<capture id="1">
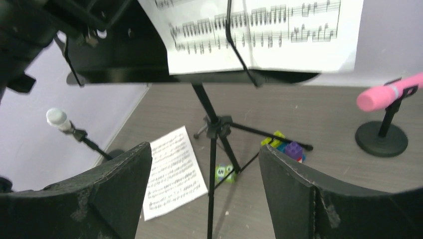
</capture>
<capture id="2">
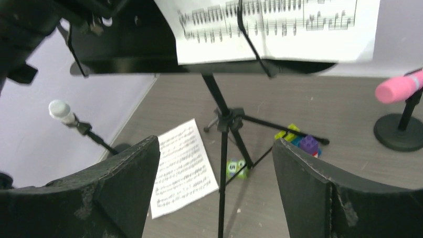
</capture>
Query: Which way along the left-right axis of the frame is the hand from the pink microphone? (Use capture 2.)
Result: left
